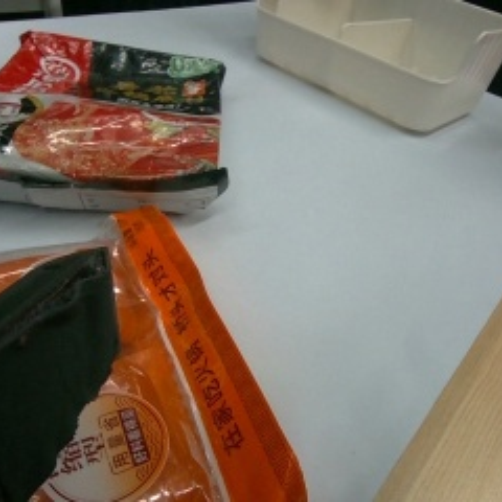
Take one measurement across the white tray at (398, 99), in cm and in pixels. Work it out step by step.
Physical size ≈ 20.8 cm
Opposite edges: (279, 66), (498, 66)
Apparent size = 498 − 279 = 219 px
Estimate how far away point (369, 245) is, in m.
0.270
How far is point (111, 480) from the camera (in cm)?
12.4
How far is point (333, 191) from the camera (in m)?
0.308
